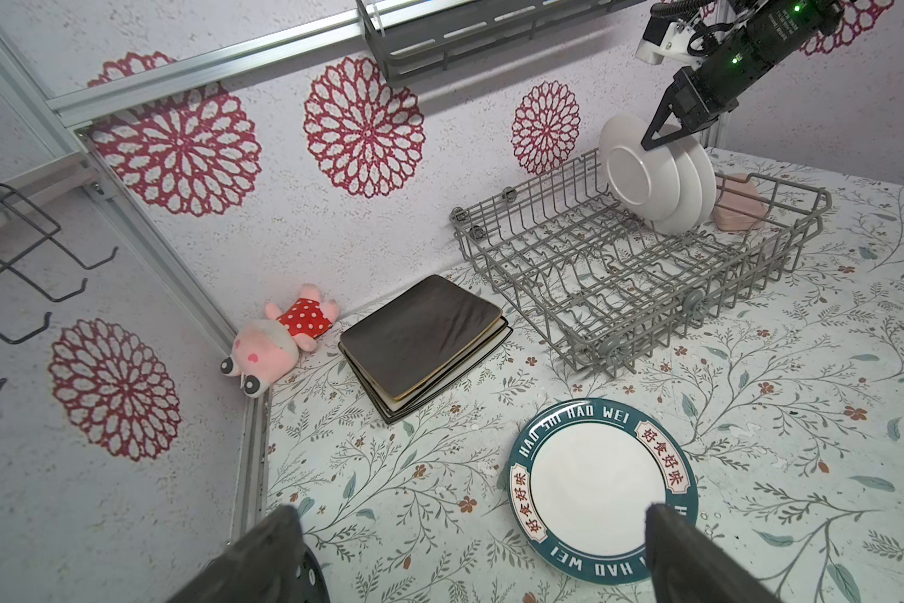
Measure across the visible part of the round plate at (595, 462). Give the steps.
Physical size ≈ 17.8 cm
Opposite edges: (540, 555), (655, 421)
Size in the image = sqrt((655 - 540)^2 + (555 - 421)^2) = 177 px
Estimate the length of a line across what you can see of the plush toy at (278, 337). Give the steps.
Physical size ≈ 8.8 cm
Opposite edges: (260, 319), (298, 356)
Size in the image = sqrt((298 - 260)^2 + (356 - 319)^2) = 53 px
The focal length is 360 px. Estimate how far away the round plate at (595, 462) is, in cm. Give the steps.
Distance = focal length * physical size / size in the image = 360 * 17.8 / 177 = 36.2 cm
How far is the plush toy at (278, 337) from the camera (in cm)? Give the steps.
Distance = focal length * physical size / size in the image = 360 * 8.8 / 53 = 59.8 cm
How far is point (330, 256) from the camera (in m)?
0.711
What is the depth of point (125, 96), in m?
0.480
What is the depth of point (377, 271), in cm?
76.4
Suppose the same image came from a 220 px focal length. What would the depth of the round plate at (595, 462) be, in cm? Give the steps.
Distance = focal length * physical size / size in the image = 220 * 17.8 / 177 = 22.1 cm
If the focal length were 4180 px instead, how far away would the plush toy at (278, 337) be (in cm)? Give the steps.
Distance = focal length * physical size / size in the image = 4180 * 8.8 / 53 = 694.0 cm
